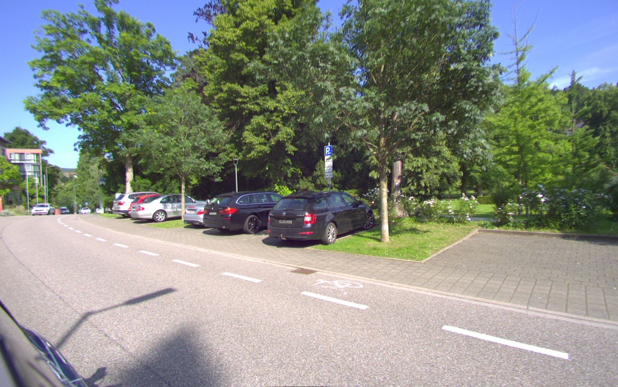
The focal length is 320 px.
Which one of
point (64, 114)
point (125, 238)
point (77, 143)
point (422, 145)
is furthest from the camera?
point (77, 143)

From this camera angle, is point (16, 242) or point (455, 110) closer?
point (455, 110)

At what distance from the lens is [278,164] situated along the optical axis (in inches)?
985

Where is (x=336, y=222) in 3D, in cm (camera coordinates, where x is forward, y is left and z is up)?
(915, -92, -83)

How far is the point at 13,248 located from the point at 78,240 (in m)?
2.06

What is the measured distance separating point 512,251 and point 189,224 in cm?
1157

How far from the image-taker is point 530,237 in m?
8.44

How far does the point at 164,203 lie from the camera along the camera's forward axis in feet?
56.9

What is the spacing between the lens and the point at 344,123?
829cm

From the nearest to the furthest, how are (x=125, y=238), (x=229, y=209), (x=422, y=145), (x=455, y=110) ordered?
(x=455, y=110) → (x=422, y=145) → (x=229, y=209) → (x=125, y=238)

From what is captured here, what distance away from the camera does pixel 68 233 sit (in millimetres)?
14561

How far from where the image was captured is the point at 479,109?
634cm

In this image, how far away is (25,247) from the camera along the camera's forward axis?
1026cm

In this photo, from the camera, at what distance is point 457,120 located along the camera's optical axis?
315 inches

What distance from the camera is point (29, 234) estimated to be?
14325 mm

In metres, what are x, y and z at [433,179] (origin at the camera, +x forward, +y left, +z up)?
(19.53, -7.84, 0.75)

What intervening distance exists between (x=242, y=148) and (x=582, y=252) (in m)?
19.8

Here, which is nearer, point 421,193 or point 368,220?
point 368,220

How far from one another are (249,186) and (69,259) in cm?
3578

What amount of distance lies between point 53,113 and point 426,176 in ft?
96.9

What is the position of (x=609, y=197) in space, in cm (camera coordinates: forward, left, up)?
(878, -833, -14)

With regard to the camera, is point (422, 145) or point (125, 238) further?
point (125, 238)

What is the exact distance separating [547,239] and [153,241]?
38.8ft
